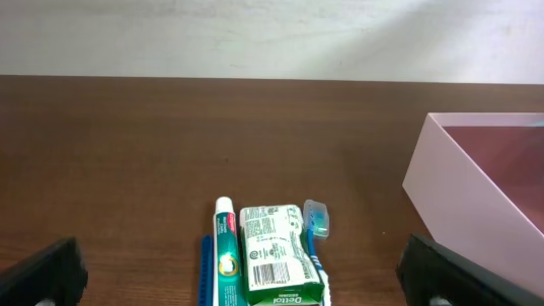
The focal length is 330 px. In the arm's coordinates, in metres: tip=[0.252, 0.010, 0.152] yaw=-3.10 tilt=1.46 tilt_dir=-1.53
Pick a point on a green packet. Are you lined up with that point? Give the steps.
Green packet: pixel (283, 283)
Going straight down, the gripper lands: below the picture
Error right in the picture ≈ 0.028 m
Error up in the picture ≈ 0.080 m
Picture right, in the arm's axes = (cos(yaw), sin(yaw)) = (cos(-3.10), sin(-3.10)) = (-0.999, -0.042)
Picture up, in the arm's axes = (-sin(yaw), cos(yaw)) = (0.042, -0.999)
Move = error right * picture right + error up * picture up = 0.028 * (-0.999, -0.042) + 0.080 * (0.042, -0.999) = (-0.025, -0.081) m
Goal = tip + move = (0.252, 0.010) + (-0.025, -0.081) = (0.227, -0.071) m
Length of the move = sqrt((-0.025)^2 + (-0.081)^2) = 0.085 m
Lined up (within 0.02 m)? 0.085 >= 0.02, so no
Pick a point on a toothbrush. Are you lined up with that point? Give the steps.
Toothbrush: pixel (315, 210)
Going straight down, the gripper lands: below the picture
Error right in the picture ≈ 0.070 m
Error up in the picture ≈ 0.170 m
Picture right, in the arm's axes = (cos(yaw), sin(yaw)) = (cos(-3.10), sin(-3.10)) = (-0.999, -0.042)
Picture up, in the arm's axes = (-sin(yaw), cos(yaw)) = (0.042, -0.999)
Move = error right * picture right + error up * picture up = 0.070 * (-0.999, -0.042) + 0.170 * (0.042, -0.999) = (-0.063, -0.173) m
Goal = tip + move = (0.252, 0.010) + (-0.063, -0.173) = (0.189, -0.163) m
Length of the move = sqrt((-0.063)^2 + (-0.173)^2) = 0.184 m
Lined up (within 0.02 m)? 0.184 >= 0.02, so no
